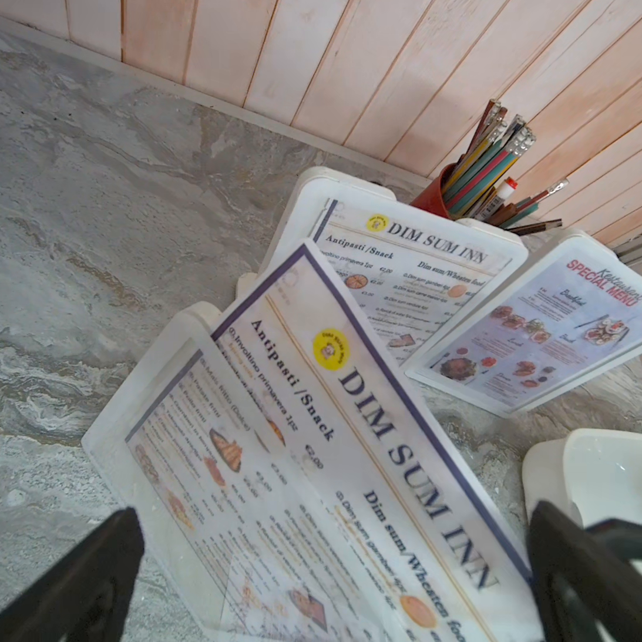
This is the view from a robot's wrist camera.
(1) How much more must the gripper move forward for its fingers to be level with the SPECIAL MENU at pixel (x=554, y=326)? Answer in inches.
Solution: 9.9 in.
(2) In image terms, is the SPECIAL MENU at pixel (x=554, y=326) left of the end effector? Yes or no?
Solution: No.
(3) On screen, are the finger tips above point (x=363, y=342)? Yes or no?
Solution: No.
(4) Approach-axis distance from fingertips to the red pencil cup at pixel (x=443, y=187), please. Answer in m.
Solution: That'd be 0.353 m.
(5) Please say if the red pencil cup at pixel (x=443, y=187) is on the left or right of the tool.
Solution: Right, no doubt.
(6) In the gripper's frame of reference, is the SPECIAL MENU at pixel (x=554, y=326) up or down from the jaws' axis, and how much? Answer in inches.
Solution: Move 3.9 in down.
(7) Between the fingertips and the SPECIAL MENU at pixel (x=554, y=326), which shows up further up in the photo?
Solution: In the photo, the SPECIAL MENU at pixel (x=554, y=326) appears further up.
